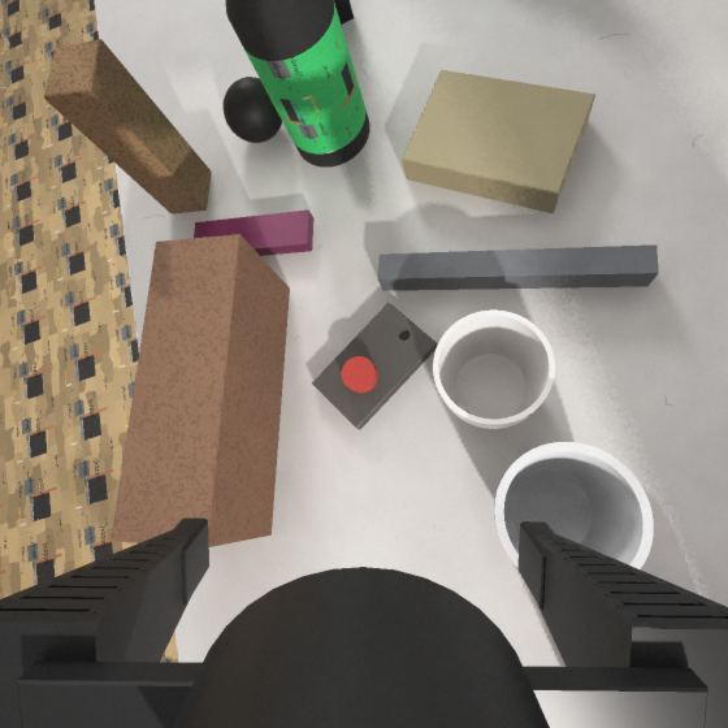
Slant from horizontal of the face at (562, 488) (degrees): 0
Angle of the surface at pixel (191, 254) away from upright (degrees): 90
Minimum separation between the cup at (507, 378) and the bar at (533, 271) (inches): 1.4
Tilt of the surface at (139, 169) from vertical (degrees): 0
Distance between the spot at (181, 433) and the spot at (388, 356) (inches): 5.0
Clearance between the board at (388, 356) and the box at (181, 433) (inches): 0.9
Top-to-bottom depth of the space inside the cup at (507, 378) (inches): 1.9
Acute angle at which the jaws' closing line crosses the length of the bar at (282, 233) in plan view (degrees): 0
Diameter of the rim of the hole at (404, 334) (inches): 0.3
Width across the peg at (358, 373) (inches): 0.8
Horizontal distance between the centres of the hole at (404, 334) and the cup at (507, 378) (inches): 2.3
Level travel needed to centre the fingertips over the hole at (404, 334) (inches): 4.4
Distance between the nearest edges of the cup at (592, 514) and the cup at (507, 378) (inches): 0.6
